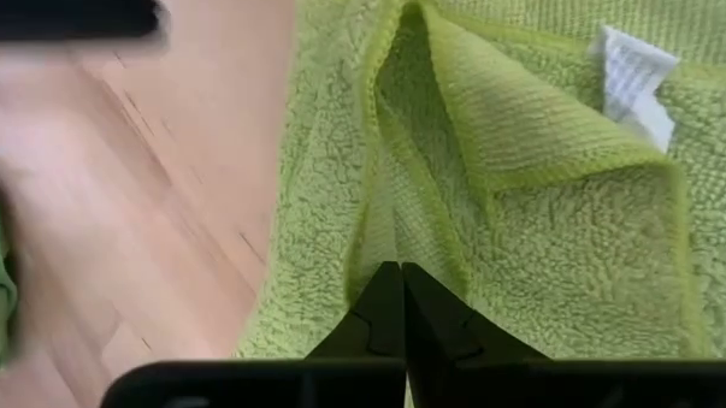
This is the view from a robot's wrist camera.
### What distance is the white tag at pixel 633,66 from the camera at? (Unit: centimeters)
10.0

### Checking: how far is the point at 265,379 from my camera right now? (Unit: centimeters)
3.6

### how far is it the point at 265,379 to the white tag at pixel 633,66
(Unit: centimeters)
11.4

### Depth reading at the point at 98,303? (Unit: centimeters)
23.0

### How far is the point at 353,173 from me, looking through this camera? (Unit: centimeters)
13.5

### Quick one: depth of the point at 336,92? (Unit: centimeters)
13.6

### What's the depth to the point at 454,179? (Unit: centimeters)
12.4

